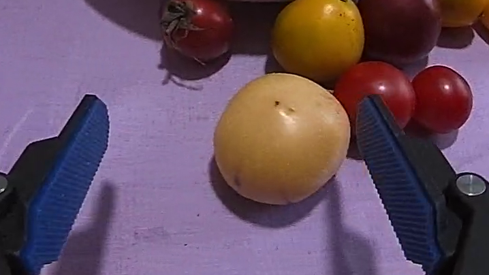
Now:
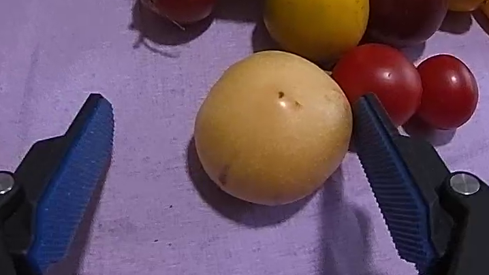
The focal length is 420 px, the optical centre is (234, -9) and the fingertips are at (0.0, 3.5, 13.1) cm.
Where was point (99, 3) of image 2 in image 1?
[131, 47]
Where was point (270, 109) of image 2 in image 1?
[269, 117]
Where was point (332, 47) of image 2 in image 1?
[329, 67]
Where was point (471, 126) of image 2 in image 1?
[473, 130]
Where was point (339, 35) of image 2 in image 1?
[335, 56]
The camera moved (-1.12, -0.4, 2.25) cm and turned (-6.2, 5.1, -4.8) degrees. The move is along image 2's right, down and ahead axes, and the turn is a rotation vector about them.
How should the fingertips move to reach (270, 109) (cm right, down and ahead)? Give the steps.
Match in image 1: (269, 117)
Lens distortion: small
With the camera's turn undone = (269, 117) rotated by (6.2, -5.1, 4.8) degrees = (223, 69)
Disparity in x = 223 - 270 = -47 px
Pixels from centre = 223 - 234 = -11 px
Depth = (focal length * move right - pixels from centre * move ahead) / disparity = (420 * (-1.12) - (-11) * 2.25) / (-47) = (-470.4 - (-24.75)) / (-47) = -445.65 / (-47) = 9.5 cm
Right of the camera = (x - centre x) * depth / focal length = (270 - 234) * 9.5 / 420 = 0.8 cm
Down from the camera = (y - centre y) * depth / focal length = (109 - (-9)) * 9.5 / 420 = 2.7 cm
Offset = (right, down, depth) - fingertips = (0.8, 2.7, 9.5) - (0.0, 3.5, 13.1) = (0.8, -0.8, -3.6) cm
Between the fingers? maybe
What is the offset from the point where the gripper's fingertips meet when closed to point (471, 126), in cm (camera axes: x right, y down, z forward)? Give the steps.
Match in image 1: (473, 130)
Lens distortion: large, but it mostly cancels out here
With the camera's turn undone = (473, 130) rotated by (6.2, -5.1, 4.8) degrees = (410, 93)
Disparity in x = 410 - 471 = -61 px
Pixels from centre = 410 - 234 = 176 px
Depth = (focal length * move right - pixels from centre * move ahead) / disparity = (420 * (-1.12) - 176 * 2.25) / (-61) = (-470.4 - 396) / (-61) = -866.4 / (-61) = 14.2 cm
Right of the camera ~ 9.5 cm
Down from the camera ~ 5.4 cm
Offset = (right, down, depth) - fingertips = (9.5, 5.4, 14.2) - (0.0, 3.5, 13.1) = (9.5, 1.9, 1.1) cm
Between the fingers? no
